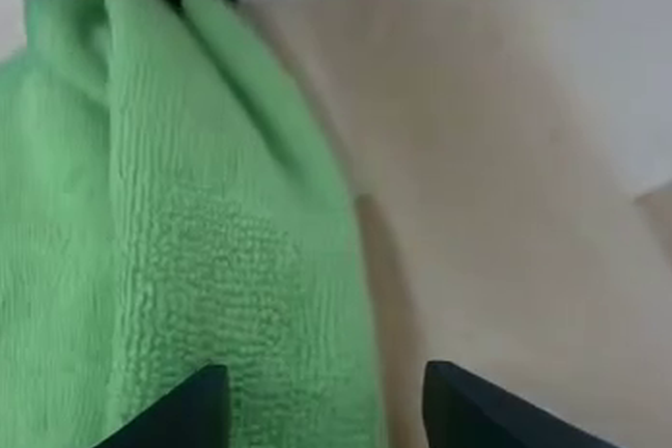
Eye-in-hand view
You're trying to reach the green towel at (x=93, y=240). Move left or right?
Left.
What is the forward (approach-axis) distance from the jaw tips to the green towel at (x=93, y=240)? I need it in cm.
Approx. 6.1 cm.
